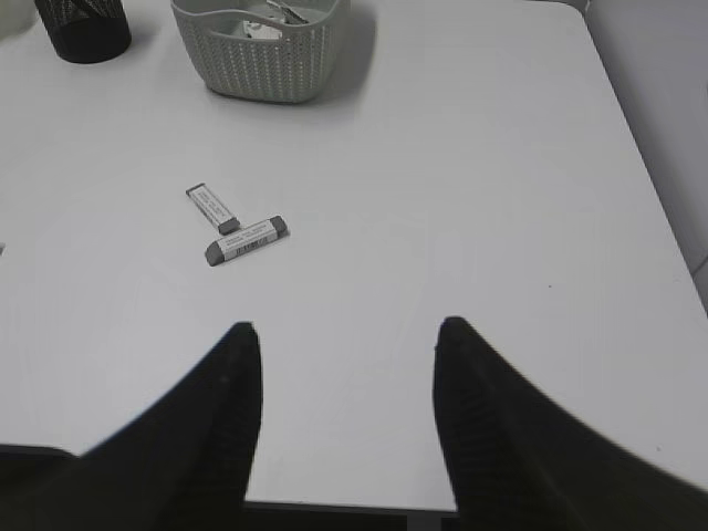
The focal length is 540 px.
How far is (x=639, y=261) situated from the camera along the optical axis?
427 millimetres

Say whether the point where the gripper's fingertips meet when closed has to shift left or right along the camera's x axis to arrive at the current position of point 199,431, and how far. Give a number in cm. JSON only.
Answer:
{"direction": "left", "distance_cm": 2.1}

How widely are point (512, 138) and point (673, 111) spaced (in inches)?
5.40

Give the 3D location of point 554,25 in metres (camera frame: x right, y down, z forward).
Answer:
(0.231, -0.255, 0.637)

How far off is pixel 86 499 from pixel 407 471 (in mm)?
289

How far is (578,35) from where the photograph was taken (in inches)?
24.61

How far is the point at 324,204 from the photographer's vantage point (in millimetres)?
452

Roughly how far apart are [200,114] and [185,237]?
0.489ft

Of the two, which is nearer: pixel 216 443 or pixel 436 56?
pixel 216 443

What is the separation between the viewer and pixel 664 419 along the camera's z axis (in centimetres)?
34.9

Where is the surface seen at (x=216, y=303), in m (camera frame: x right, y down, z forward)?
(-0.100, 0.042, 0.389)

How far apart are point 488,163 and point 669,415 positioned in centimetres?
24.4

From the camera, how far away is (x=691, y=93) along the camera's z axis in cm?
45.8

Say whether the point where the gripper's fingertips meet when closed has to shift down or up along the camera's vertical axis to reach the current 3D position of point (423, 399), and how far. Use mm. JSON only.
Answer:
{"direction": "down", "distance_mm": 74}

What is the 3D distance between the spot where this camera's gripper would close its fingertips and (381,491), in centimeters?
22.8

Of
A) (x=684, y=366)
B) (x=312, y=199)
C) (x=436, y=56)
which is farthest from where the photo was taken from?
(x=436, y=56)

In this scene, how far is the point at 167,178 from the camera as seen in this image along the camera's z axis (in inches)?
18.21

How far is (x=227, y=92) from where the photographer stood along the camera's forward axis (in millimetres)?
525

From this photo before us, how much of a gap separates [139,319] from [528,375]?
0.878ft

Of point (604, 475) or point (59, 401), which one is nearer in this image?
point (604, 475)

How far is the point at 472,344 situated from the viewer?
0.10 metres

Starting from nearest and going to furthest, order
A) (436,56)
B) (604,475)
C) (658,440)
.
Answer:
(604,475) < (658,440) < (436,56)

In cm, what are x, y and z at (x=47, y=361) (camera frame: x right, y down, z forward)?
(-20.2, 7.6, 35.8)

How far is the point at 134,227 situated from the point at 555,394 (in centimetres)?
33.2

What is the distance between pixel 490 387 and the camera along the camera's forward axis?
8.8 centimetres

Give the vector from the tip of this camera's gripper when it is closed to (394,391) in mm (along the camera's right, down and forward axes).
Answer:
(26, 70, 232)

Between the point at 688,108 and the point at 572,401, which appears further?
the point at 688,108
